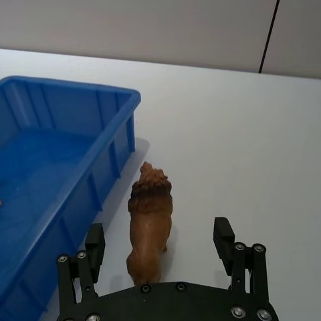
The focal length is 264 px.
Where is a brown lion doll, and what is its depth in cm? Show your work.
Location: (150, 217)
Endpoints: (130, 223), (171, 224)
Size in pixels = √((171 - 130)² + (224 - 223)²) = 41 px
Real size ≈ 3.1 cm
Distance from the camera = focal length × real size / size in pixels = 264 × 3.1 / 41 = 20.0 cm
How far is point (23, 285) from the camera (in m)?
0.159
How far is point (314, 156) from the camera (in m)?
0.314
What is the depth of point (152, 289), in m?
0.111
